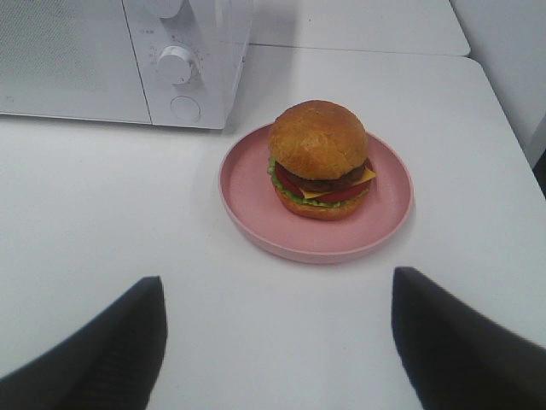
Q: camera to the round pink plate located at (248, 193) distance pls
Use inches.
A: 18.6in, roughly.
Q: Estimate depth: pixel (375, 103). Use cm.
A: I'd estimate 60.4cm.
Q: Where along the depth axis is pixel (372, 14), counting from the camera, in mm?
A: The camera is 792mm from pixel (372, 14).
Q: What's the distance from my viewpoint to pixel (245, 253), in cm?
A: Roughly 42.4cm.
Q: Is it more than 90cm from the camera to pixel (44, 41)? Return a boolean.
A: False
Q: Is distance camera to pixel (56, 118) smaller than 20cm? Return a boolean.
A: False
